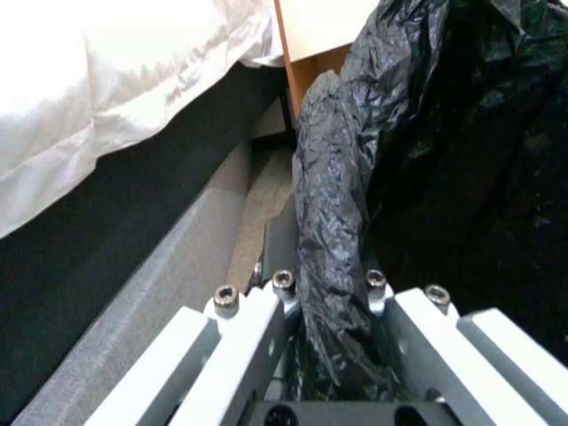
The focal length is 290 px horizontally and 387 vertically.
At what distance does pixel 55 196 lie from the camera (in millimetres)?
265

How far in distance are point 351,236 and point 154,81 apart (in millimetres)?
346

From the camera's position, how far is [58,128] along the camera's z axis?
247mm

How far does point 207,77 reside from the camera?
48.7 centimetres

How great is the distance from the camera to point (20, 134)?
21.4 centimetres

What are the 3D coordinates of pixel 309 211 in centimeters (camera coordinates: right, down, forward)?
(1.0, 0.0, 10.7)

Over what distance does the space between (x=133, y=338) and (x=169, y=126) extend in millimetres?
232

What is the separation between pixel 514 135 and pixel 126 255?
410 mm

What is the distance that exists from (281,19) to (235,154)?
0.992 ft

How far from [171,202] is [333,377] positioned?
425 mm

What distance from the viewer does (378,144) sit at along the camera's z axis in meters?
0.117

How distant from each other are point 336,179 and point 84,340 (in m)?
0.339

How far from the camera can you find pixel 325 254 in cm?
9.8

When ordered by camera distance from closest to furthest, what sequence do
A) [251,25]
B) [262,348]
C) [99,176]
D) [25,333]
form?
1. [262,348]
2. [25,333]
3. [99,176]
4. [251,25]

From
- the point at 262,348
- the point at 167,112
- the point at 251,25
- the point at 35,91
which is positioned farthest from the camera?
the point at 251,25

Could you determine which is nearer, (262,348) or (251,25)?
(262,348)

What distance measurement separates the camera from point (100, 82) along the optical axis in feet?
0.926

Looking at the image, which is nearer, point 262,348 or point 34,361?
point 262,348

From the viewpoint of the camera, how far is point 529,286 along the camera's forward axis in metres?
0.196

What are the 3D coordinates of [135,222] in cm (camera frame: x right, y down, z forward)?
(-20.0, 1.1, 39.0)

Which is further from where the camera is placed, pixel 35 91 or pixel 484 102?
pixel 35 91

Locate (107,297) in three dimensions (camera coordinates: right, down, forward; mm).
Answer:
(-215, 79, 352)

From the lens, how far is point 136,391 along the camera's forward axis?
0.222ft
